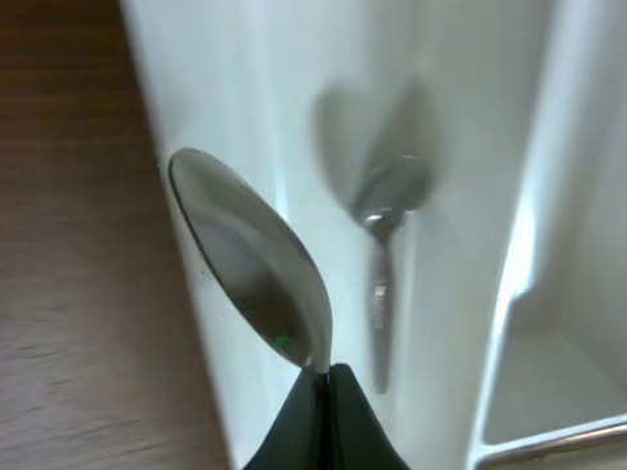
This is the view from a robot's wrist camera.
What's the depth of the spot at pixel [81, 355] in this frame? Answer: About 173 mm
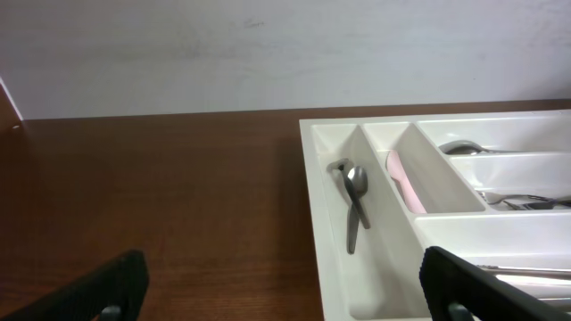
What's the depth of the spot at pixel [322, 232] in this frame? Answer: About 261 mm
